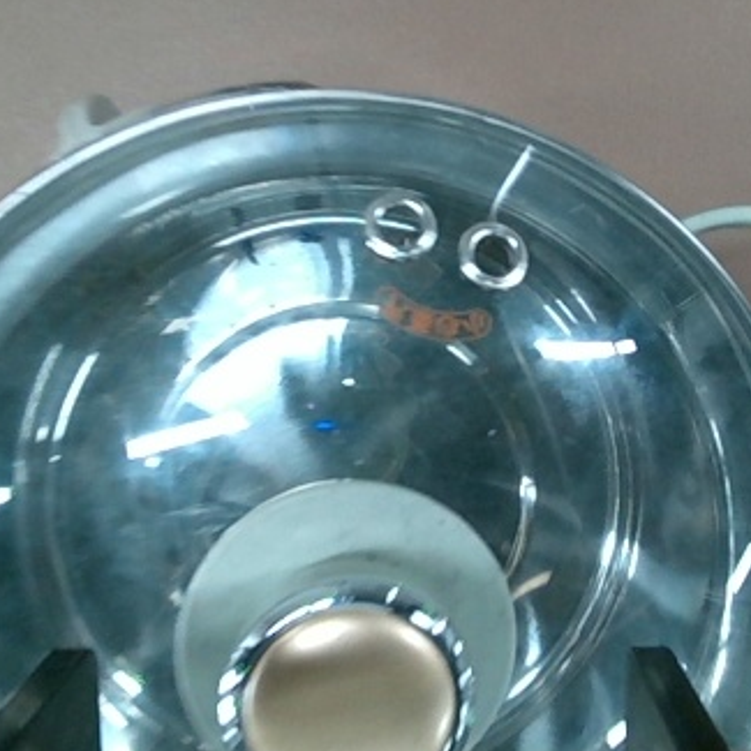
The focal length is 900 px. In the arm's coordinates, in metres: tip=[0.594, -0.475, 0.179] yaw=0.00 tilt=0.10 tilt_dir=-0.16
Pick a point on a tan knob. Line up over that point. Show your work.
Tan knob: pixel (352, 701)
Where the gripper would land: (364, 667)
Error right in the picture ≈ -0.002 m
Error up in the picture ≈ -0.004 m
Picture right, in the arm's axes = (cos(yaw), sin(yaw)) = (cos(0.00), sin(0.00)) = (1.000, 0.000)
Picture up, in the arm's axes = (-sin(yaw), cos(yaw)) = (0.000, 1.000)
Move = error right * picture right + error up * picture up = -0.002 * (1.000, 0.000) + (-0.004) * (0.000, 1.000) = (-0.002, -0.004) m
New position = tip + move = (0.594, -0.475) + (-0.002, -0.004) = (0.592, -0.479) m
Distance to move = sqrt((-0.002)^2 + (-0.004)^2) = 0.004 m
Lined up before the move (within 0.02 m)? 0.004 < 0.02, so yes
